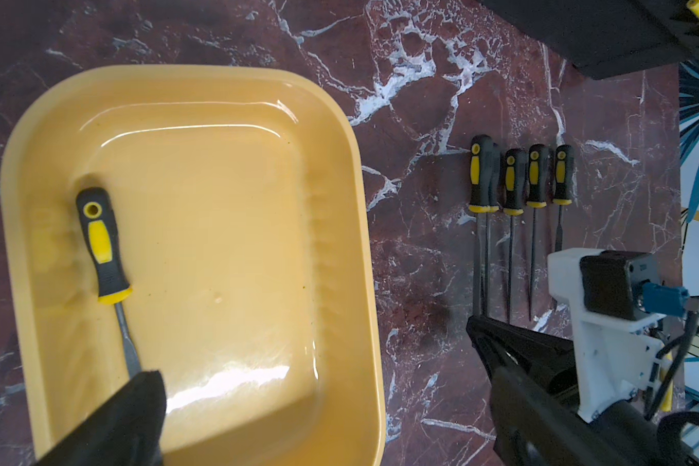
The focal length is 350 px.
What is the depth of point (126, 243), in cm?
20.5
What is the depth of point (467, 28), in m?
0.336
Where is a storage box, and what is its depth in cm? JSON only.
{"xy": [181, 76], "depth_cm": 16.3}
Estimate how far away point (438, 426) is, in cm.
31.6
